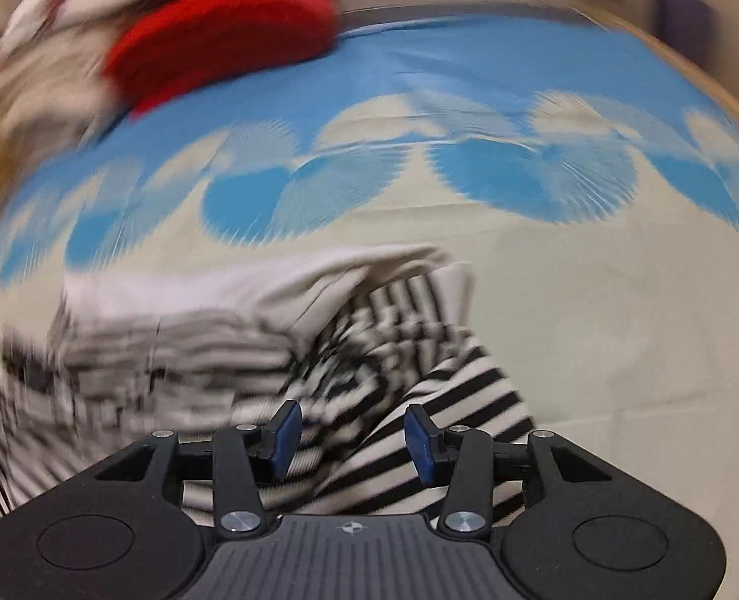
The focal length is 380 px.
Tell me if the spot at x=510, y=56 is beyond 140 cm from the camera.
No.

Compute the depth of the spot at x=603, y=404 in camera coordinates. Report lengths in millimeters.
Roughly 226 mm.

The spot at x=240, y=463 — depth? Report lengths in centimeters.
It's 7.4 cm away.

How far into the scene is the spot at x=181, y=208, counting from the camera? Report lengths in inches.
It's about 18.4 in away.

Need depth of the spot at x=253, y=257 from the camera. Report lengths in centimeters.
I'd say 37.8 cm.

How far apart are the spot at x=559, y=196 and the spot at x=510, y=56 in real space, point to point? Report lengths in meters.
Close to 0.471 m.

